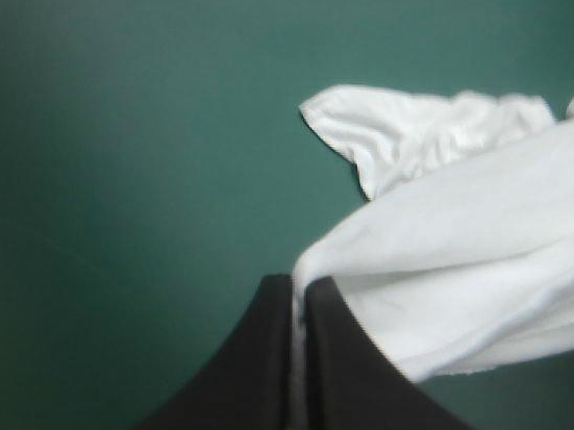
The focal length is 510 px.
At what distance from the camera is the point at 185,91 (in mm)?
487

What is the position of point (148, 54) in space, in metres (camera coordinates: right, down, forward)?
(-0.136, -0.157, 0.499)

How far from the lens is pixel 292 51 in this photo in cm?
50.3

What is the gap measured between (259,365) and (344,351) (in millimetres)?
14

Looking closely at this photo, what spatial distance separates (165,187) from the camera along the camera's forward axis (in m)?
0.459

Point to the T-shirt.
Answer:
(489, 254)

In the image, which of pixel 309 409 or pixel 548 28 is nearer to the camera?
pixel 309 409

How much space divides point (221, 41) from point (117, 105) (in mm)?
120

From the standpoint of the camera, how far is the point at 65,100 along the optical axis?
484 millimetres

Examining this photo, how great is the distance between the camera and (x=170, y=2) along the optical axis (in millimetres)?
521

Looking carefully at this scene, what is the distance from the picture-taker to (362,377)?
7.8 cm

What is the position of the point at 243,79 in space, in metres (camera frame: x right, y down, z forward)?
(-0.043, -0.132, 0.493)

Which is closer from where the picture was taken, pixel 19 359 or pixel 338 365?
pixel 338 365

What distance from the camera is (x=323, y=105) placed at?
18.34 inches

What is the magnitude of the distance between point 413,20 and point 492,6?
8.7 cm

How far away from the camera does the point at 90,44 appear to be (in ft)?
1.654

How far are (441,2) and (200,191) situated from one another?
12.54 inches

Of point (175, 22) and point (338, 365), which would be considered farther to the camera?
point (175, 22)
